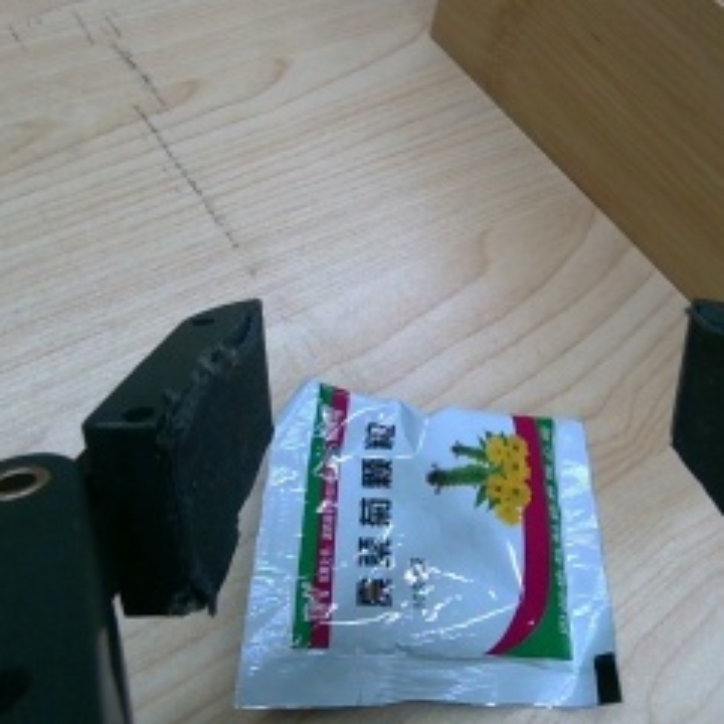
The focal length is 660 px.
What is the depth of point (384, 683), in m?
0.129
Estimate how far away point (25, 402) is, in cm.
15.0
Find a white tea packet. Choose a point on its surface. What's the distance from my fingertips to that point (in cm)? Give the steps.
Where the fingertips would meet: at (487, 405), depth ≈ 11.4 cm
White tea packet: at (441, 556), depth ≈ 14.3 cm
Forward = object depth − fingertip depth = 14.3 − 11.4 = 2.9 cm
Right of the fingertips ≈ -0.7 cm
Down from the fingertips ≈ 3.5 cm
Straight-line distance = √(forward² + right² + down²) = √(2.9² + (-0.7)² + 3.5²) = 4.6 cm
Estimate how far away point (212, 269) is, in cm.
17.9
